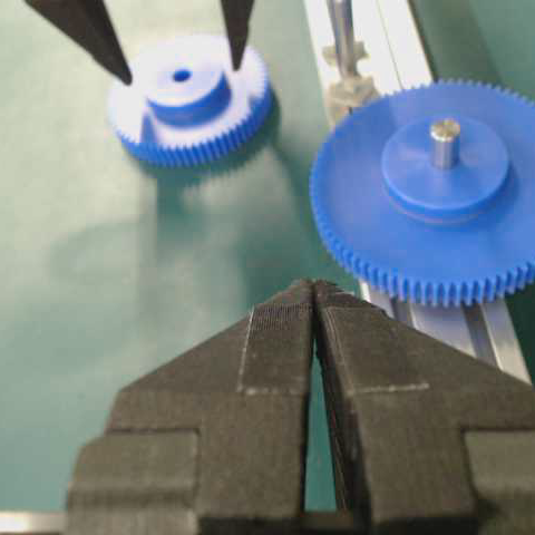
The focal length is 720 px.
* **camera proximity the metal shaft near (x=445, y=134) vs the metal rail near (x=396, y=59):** the metal shaft
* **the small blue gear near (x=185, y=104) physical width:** 96 millimetres
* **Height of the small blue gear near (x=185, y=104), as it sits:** 26 millimetres
